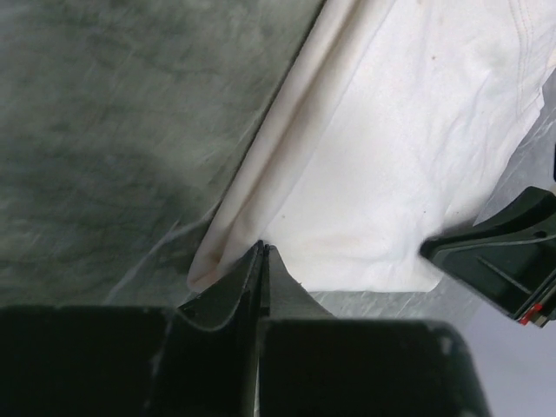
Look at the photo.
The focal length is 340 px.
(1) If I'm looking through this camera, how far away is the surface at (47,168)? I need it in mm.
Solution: 88 mm
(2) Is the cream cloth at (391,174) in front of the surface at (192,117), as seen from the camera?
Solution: no
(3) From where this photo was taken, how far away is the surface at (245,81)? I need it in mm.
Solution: 112 mm
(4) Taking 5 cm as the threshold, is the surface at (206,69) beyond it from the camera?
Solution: yes
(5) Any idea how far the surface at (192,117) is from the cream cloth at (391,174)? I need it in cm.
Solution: 11.5 cm
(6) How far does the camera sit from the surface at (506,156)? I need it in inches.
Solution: 11.2 in
